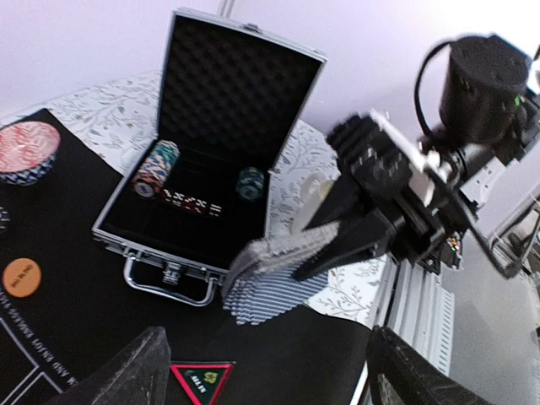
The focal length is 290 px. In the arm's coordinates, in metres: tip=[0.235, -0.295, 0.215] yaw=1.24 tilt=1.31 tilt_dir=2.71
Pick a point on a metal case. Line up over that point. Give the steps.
Metal case: at (175, 266)
Going straight down, the gripper lands at: (195, 403)
Gap right in the image ≈ -0.044 m
Gap up in the image ≈ 0.136 m
Image right, in the arm's axes = (cos(yaw), sin(yaw)) = (cos(1.24), sin(1.24)) = (0.325, 0.946)
Image up, in the arm's axes = (-sin(yaw), cos(yaw)) = (-0.946, 0.325)
Move = gap right × image right + gap up × image up = -0.044 × (0.325, 0.946) + 0.136 × (-0.946, 0.325) = (-0.143, 0.003) m
Target = tip + move = (0.235, -0.295) + (-0.143, 0.003) = (0.092, -0.292) m
Length of the move = √((-0.143)² + 0.003²) = 0.143 m
Already lined up (within 0.02 m)? 0.143 ≥ 0.02, so no
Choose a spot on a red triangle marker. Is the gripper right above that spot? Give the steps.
Red triangle marker: at (201, 380)
Going straight down, the gripper lands at: (195, 403)
Gap right in the image ≈ 0.004 m
Gap up in the image ≈ 0.026 m
Image right, in the arm's axes = (cos(yaw), sin(yaw)) = (cos(1.24), sin(1.24)) = (0.325, 0.946)
Image up, in the arm's axes = (-sin(yaw), cos(yaw)) = (-0.946, 0.325)
Move = gap right × image right + gap up × image up = 0.004 × (0.325, 0.946) + 0.026 × (-0.946, 0.325) = (-0.023, 0.012) m
Target = tip + move = (0.235, -0.295) + (-0.023, 0.012) = (0.212, -0.283) m
Length of the move = √((-0.023)² + 0.012²) = 0.026 m
Lined up (within 0.02 m)? 0.026 ≥ 0.02, so no
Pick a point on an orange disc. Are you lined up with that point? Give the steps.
Orange disc: at (21, 278)
Going straight down, the gripper lands at: (195, 403)
Gap right in the image ≈ -0.215 m
Gap up in the image ≈ 0.075 m
Image right, in the arm's axes = (cos(yaw), sin(yaw)) = (cos(1.24), sin(1.24)) = (0.325, 0.946)
Image up, in the arm's axes = (-sin(yaw), cos(yaw)) = (-0.946, 0.325)
Move = gap right × image right + gap up × image up = -0.215 × (0.325, 0.946) + 0.075 × (-0.946, 0.325) = (-0.141, -0.179) m
Target = tip + move = (0.235, -0.295) + (-0.141, -0.179) = (0.094, -0.474) m
Length of the move = √((-0.141)² + (-0.179)²) = 0.228 m
Lined up (within 0.02 m)? 0.228 ≥ 0.02, so no
